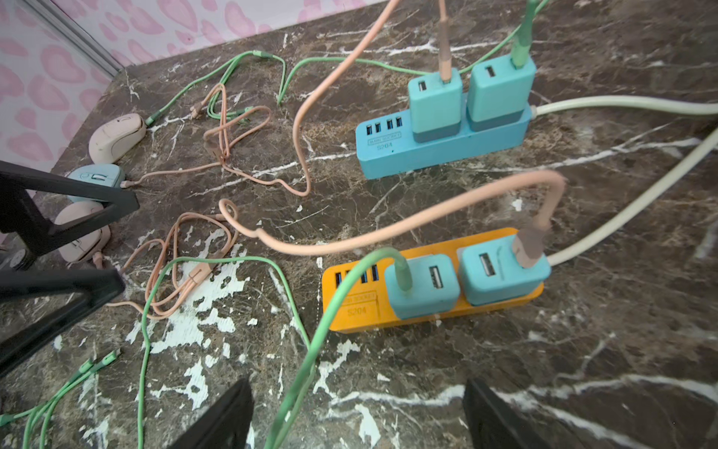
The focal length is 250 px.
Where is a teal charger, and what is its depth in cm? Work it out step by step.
Location: (432, 295)
Endpoints: (388, 294), (457, 279)
Apparent size = √((457 − 388)² + (294 − 279)²) = 71 px
Real size ≈ 4.0 cm
Distance from the camera = focal length × real size / apparent size = 250 × 4.0 / 71 = 14.1 cm
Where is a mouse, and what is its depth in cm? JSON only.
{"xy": [120, 133], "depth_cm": 42.6}
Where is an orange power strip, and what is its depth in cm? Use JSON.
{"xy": [365, 312], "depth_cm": 19.3}
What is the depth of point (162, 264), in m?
0.317
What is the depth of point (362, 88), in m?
0.337
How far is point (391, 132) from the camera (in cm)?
25.3
